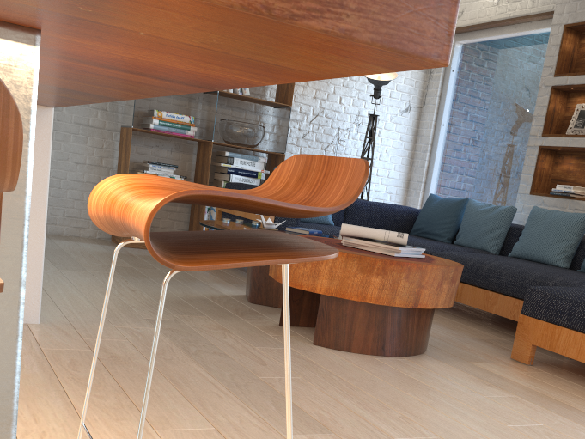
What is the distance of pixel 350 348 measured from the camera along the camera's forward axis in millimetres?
3344

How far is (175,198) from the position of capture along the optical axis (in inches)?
42.5

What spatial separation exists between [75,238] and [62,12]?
5642 millimetres

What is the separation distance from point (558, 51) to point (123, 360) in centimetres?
447

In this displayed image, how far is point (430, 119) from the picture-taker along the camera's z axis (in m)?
7.52

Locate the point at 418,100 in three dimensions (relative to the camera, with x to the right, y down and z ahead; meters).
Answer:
(1.25, -1.15, 7.67)

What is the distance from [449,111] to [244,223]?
3387 mm

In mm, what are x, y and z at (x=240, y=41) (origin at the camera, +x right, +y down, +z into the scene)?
(-54, -184, 845)

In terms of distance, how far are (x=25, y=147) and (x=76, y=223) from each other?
556cm

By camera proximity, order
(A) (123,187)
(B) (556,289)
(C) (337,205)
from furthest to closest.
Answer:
(B) (556,289) > (A) (123,187) > (C) (337,205)

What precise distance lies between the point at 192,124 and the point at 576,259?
321 centimetres

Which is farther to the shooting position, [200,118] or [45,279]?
[200,118]

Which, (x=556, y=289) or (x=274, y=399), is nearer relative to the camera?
(x=274, y=399)

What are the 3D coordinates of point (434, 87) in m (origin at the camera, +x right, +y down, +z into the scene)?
(1.38, -1.26, 7.54)

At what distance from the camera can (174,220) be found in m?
6.73

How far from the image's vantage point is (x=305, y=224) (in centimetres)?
559

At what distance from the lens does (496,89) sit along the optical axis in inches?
270

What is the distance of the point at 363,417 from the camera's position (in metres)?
2.36

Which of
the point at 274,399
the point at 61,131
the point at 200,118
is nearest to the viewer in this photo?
the point at 274,399

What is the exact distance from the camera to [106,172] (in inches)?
254

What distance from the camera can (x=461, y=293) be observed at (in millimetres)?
4841

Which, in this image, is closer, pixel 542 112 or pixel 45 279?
pixel 45 279

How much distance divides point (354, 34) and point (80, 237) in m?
5.94
